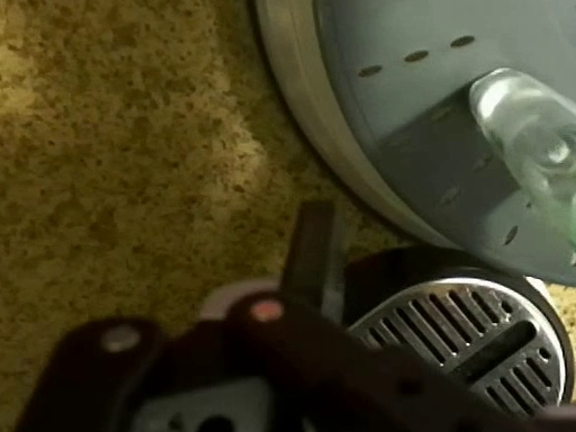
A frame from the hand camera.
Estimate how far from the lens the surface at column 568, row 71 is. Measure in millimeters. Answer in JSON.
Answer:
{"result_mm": 243}
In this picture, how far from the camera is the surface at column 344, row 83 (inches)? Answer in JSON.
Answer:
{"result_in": 9.8}
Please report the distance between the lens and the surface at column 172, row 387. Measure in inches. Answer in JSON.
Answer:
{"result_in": 4.5}
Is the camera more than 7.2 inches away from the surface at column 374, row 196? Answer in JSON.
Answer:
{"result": true}
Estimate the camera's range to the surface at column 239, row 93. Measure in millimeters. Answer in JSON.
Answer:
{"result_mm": 332}
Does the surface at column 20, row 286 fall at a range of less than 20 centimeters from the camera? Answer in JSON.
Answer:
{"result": false}
